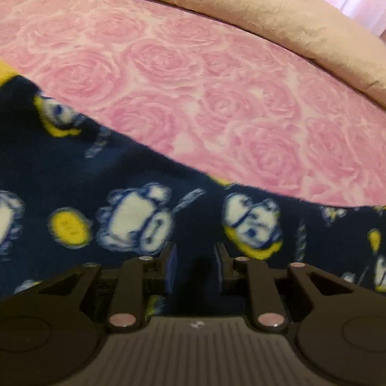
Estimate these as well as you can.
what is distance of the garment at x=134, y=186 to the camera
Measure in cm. 18.9 cm.
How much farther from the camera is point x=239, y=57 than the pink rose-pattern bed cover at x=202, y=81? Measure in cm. 7.2 cm.
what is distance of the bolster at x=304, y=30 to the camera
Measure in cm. 47.4 cm.
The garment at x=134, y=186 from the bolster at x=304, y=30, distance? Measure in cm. 57.5 cm.
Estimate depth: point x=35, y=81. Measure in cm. 25.8 cm.
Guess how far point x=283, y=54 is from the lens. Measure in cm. 48.7 cm.
